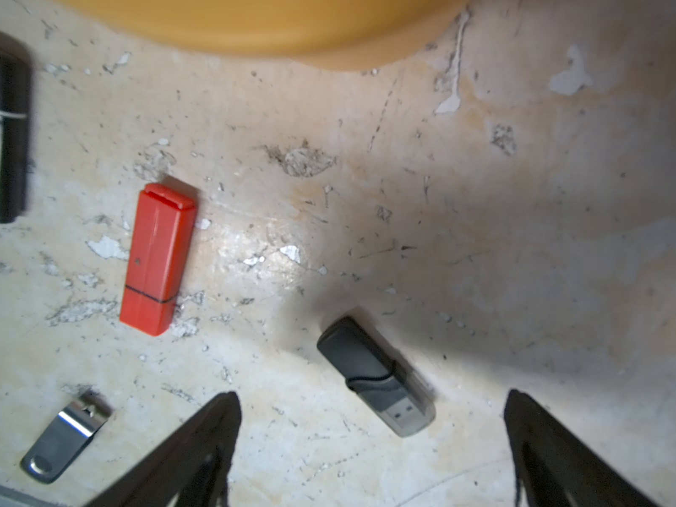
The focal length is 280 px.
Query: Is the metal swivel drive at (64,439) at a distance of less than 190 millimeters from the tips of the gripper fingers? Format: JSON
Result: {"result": true}
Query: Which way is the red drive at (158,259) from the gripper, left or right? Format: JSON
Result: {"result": "left"}
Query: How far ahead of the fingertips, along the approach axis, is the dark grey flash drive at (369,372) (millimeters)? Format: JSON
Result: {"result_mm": 15}
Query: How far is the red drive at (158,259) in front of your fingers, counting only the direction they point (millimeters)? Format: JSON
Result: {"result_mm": 27}
